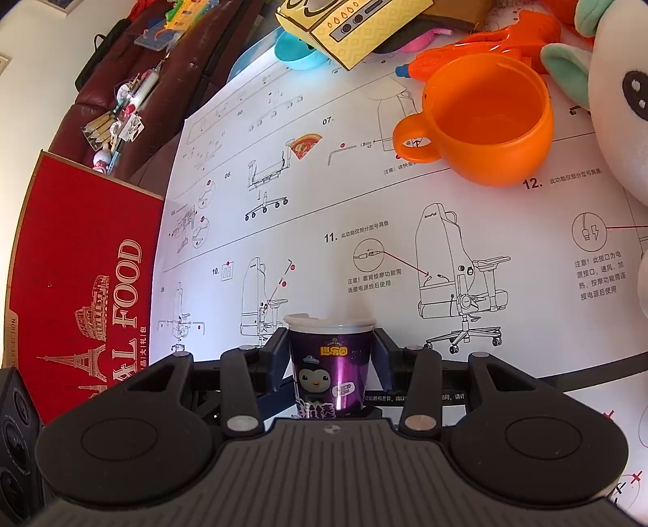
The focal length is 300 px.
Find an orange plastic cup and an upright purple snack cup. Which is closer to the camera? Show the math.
Orange plastic cup: at (486, 121), depth ≈ 14.8 cm
Upright purple snack cup: at (329, 365), depth ≈ 12.4 cm
Compare the depths: 12.4 < 14.8
Closer: upright purple snack cup
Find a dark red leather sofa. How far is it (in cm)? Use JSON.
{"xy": [160, 110], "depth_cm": 99.7}
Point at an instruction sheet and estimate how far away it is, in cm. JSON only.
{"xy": [364, 202], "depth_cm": 19.7}
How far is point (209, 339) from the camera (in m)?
0.259
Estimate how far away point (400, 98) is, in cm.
20.0
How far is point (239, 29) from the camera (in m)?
1.360
